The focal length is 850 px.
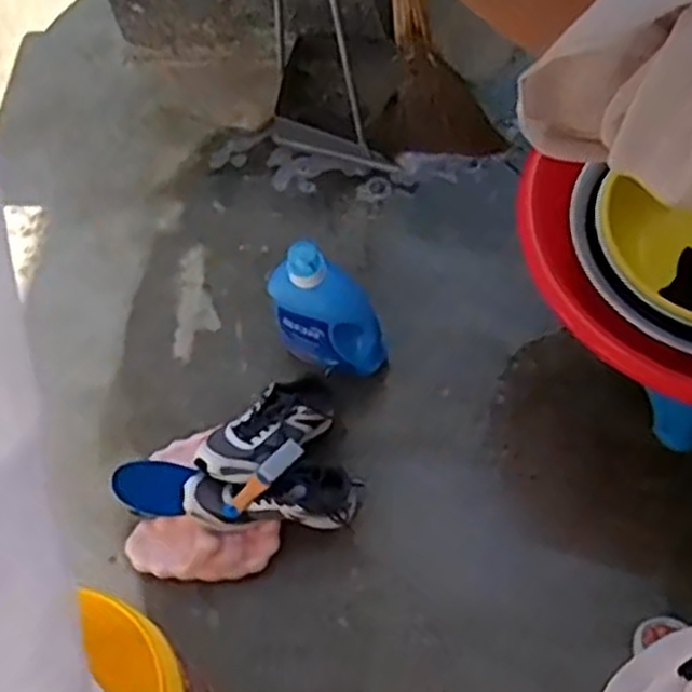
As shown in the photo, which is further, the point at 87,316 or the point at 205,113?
the point at 205,113

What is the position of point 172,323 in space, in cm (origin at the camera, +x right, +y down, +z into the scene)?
(-33.8, -4.5, 169.9)

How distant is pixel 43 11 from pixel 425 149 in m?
1.056

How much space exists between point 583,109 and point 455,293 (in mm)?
1651

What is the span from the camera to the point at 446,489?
1.475 metres

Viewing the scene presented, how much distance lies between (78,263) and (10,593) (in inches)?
62.81

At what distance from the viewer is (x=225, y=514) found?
136.1 cm

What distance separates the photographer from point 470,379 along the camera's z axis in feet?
5.184

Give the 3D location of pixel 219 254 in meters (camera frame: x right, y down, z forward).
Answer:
(-0.258, -0.189, 1.777)

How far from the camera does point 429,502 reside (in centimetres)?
146.5

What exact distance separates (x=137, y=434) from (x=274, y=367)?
271 millimetres

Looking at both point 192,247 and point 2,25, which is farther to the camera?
point 2,25

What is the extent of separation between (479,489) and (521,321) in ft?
1.105

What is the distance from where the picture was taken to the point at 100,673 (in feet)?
3.504

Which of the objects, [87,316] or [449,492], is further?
[87,316]

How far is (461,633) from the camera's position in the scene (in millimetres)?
1354

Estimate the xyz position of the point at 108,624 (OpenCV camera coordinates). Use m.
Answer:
(-0.289, 0.341, 1.077)

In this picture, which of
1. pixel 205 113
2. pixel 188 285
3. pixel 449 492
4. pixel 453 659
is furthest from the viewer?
pixel 205 113

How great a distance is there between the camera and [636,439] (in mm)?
1497

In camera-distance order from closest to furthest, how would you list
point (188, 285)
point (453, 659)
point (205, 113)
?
point (453, 659) < point (188, 285) < point (205, 113)

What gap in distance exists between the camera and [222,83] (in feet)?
6.369

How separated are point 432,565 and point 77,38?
1.409 meters

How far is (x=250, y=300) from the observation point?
66.79 inches
